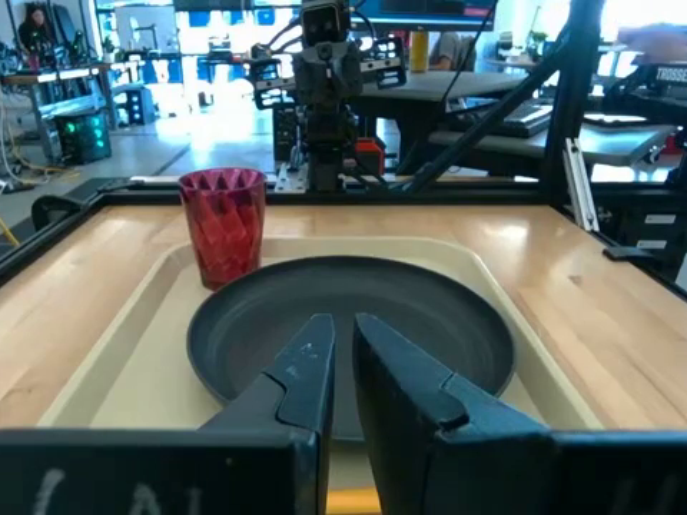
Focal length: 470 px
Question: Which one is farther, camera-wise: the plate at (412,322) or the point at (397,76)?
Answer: point at (397,76)

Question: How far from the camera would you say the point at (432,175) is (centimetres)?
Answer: 77.1

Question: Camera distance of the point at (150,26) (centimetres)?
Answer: 453.9

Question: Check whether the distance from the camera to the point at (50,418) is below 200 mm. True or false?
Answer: false

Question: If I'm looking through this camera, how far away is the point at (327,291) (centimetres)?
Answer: 45.4

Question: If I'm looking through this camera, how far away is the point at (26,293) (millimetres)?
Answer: 465

